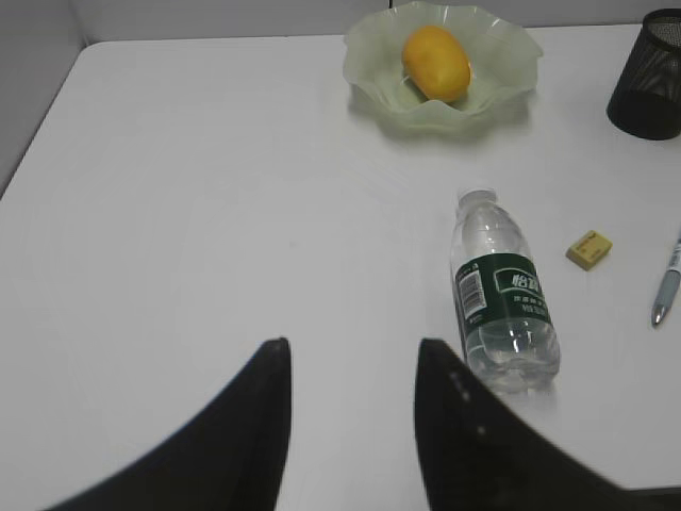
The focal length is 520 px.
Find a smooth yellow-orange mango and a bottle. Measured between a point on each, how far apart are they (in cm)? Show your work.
Smooth yellow-orange mango: pixel (436, 63), depth ≈ 55.4 cm
Bottle: pixel (509, 341), depth ≈ 34.2 cm
Difference in the image plane ≈ 25.1 cm
Depth difference = 55.4 − 34.2 = 21.2 cm
Total distance = √(difference in the image plane² + depth difference²) = √(25.1² + 21.2²) = 32.9 cm
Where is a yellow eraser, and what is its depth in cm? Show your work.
Position in the image: (594, 245)
Edges: (580, 240), (599, 259)
Span in the image = √((599 − 580)² + (259 − 240)²) = 27 px
True span ≈ 2.2 cm
Depth = focal length × true span ÷ span in the image = 520 × 2.2 ÷ 27 = 42.4 cm
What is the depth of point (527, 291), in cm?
35.9
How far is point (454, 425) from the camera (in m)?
0.085
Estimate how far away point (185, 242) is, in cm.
46.2
